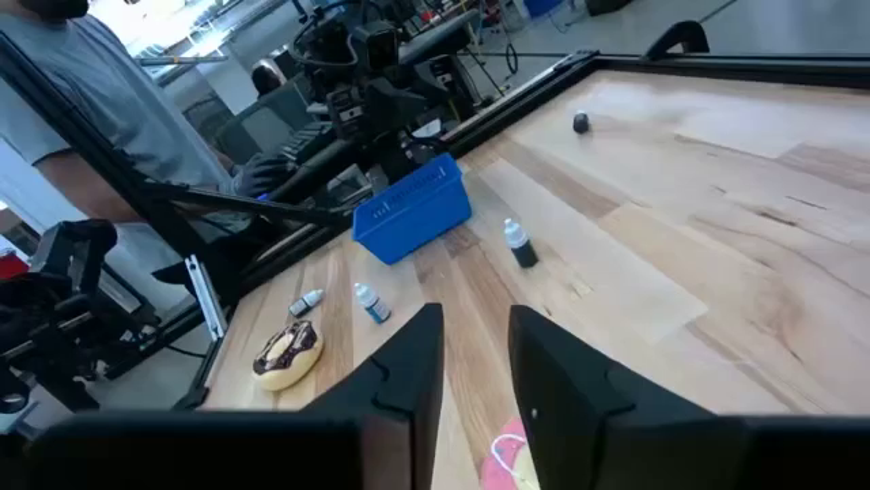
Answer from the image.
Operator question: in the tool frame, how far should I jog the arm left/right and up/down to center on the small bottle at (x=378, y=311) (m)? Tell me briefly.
You'd move 0.071 meters left and 0.166 meters down.
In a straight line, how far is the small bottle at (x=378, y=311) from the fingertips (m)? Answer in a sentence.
Measured from the fingertips, the small bottle at (x=378, y=311) is 0.356 meters away.
